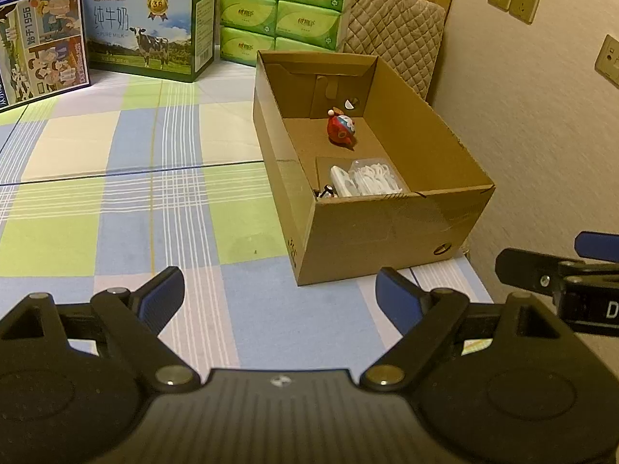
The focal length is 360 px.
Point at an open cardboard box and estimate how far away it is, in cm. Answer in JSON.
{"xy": [386, 230], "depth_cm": 34.2}
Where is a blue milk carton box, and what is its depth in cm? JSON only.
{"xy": [19, 48], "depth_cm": 50.4}
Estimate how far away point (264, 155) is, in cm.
52.6
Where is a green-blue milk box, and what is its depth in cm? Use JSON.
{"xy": [147, 26], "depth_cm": 61.6}
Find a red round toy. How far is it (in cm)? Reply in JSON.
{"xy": [341, 129], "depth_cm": 55.5}
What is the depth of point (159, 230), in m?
0.417
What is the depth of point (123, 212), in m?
0.431
